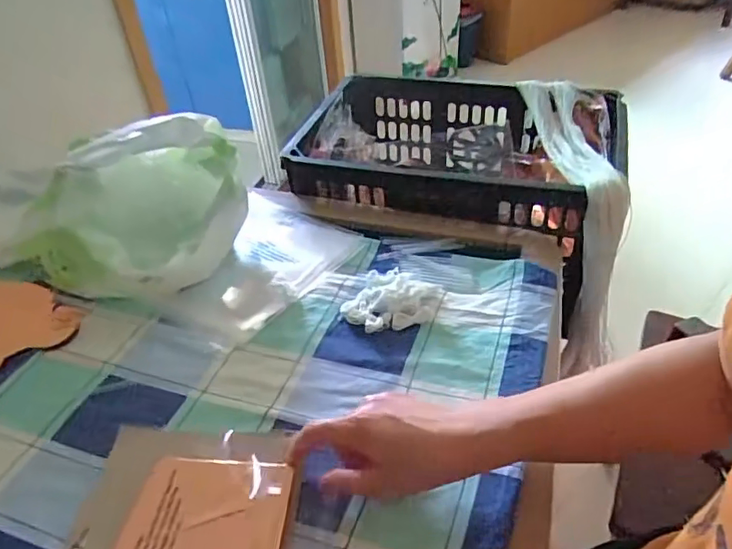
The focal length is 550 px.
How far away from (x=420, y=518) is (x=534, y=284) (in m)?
0.277

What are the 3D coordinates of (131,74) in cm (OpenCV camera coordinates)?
(-61.2, -52.4, 146.9)

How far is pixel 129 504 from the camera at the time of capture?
0.424m

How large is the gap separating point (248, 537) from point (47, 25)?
4.403ft

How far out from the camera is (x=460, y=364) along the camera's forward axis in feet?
1.660

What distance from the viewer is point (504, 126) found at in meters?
0.899

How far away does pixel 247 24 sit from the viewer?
2.150 metres

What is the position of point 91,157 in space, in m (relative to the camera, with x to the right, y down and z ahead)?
(-0.281, -0.121, 0.579)

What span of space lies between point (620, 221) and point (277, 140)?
1.970 metres

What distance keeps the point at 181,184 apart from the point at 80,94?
3.181ft

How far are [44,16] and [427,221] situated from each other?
112.2 centimetres

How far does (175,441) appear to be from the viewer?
0.459 metres

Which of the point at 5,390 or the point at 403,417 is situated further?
the point at 5,390

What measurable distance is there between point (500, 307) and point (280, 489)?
0.277 metres

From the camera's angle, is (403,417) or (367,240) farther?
(367,240)

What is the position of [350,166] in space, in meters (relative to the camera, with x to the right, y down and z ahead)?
(-0.019, -0.139, 0.713)

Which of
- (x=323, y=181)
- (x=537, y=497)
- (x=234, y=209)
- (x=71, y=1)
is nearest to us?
(x=537, y=497)

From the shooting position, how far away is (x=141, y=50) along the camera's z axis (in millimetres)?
1455

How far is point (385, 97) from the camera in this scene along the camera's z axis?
3.036ft

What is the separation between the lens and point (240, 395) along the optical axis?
496 millimetres

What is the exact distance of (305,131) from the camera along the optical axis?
79.6cm

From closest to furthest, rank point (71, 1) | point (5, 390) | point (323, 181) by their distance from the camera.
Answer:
point (5, 390) < point (323, 181) < point (71, 1)

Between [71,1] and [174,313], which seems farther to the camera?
[71,1]
